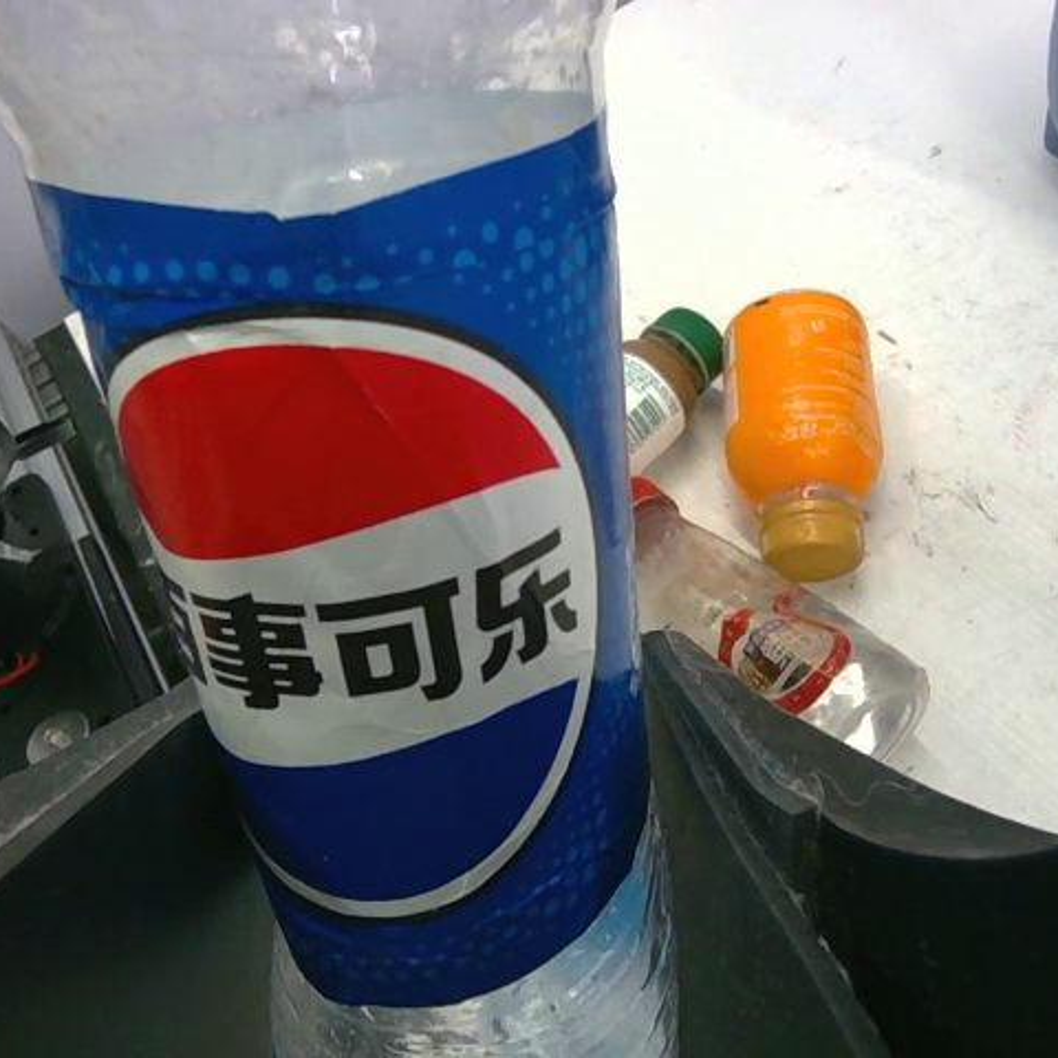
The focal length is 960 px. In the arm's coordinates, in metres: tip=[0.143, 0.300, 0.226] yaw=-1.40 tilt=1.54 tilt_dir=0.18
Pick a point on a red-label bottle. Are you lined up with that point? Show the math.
Red-label bottle: pixel (768, 640)
Spot straight below the gripper: (643, 986)
Error right in the picture: about 0.058 m
Error up in the picture: about 0.091 m
Picture right, in the arm's axes = (cos(yaw), sin(yaw)) = (cos(-1.40), sin(-1.40)) = (0.170, -0.985)
Picture up, in the arm's axes = (-sin(yaw), cos(yaw)) = (0.985, 0.170)
Move = error right * picture right + error up * picture up = 0.058 * (0.170, -0.985) + 0.091 * (0.985, 0.170) = (0.099, -0.042) m
New position = tip + move = (0.143, 0.300) + (0.099, -0.042) = (0.242, 0.258) m
Distance to move = sqrt(0.099^2 + (-0.042)^2) = 0.108 m
Lined up (within 0.02 m)? 0.108 >= 0.02, so no
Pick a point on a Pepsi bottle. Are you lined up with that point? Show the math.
Pepsi bottle: pixel (382, 574)
Spot straight below the gripper: (643, 986)
Error right in the picture: about 0.010 m (as if seen from straight overhead; perspective puts the point's pixel left of the landing spot)
Error up in the picture: about -0.034 m (as if seen from straight overhead; perspective puts the point's pixel above the landing spot)
Picture right, in the arm's axes = (cos(yaw), sin(yaw)) = (cos(-1.40), sin(-1.40)) = (0.170, -0.985)
Picture up, in the arm's axes = (-sin(yaw), cos(yaw)) = (0.985, 0.170)
Move = error right * picture right + error up * picture up = 0.010 * (0.170, -0.985) + (-0.034) * (0.985, 0.170) = (-0.032, -0.016) m
New position = tip + move = (0.143, 0.300) + (-0.032, -0.016) = (0.111, 0.284) m
Distance to move = sqrt((-0.032)^2 + (-0.016)^2) = 0.036 m
Lined up (within 0.02 m)? 0.036 >= 0.02, so no
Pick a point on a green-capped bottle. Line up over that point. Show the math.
Green-capped bottle: pixel (662, 380)
Spot straight below the gripper: (643, 986)
Error right in the picture: about 0.038 m
Error up in the picture: about 0.237 m
Picture right, in the arm's axes = (cos(yaw), sin(yaw)) = (cos(-1.40), sin(-1.40)) = (0.170, -0.985)
Picture up, in the arm's axes = (-sin(yaw), cos(yaw)) = (0.985, 0.170)
Move = error right * picture right + error up * picture up = 0.038 * (0.170, -0.985) + 0.237 * (0.985, 0.170) = (0.240, 0.003) m
New position = tip + move = (0.143, 0.300) + (0.240, 0.003) = (0.383, 0.303) m
Distance to move = sqrt(0.240^2 + 0.003^2) = 0.240 m
Lined up already (within 0.02 m)? 0.240 >= 0.02, so no
